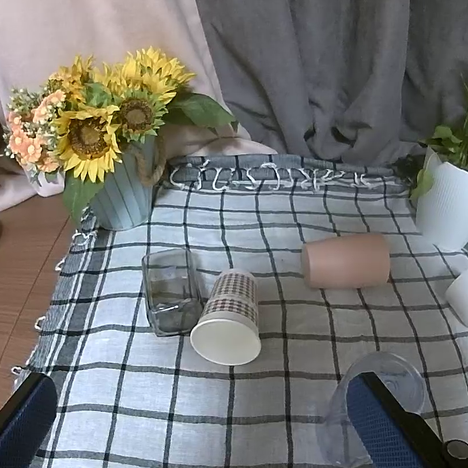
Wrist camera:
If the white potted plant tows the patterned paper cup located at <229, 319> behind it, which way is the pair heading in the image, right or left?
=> right
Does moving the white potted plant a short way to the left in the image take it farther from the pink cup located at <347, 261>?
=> no
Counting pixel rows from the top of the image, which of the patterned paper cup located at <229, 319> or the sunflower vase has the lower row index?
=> the sunflower vase
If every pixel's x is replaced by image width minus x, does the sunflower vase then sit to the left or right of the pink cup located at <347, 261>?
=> right
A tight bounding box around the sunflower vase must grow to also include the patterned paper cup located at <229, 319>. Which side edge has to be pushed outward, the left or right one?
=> right
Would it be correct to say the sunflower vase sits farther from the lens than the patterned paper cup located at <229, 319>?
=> yes
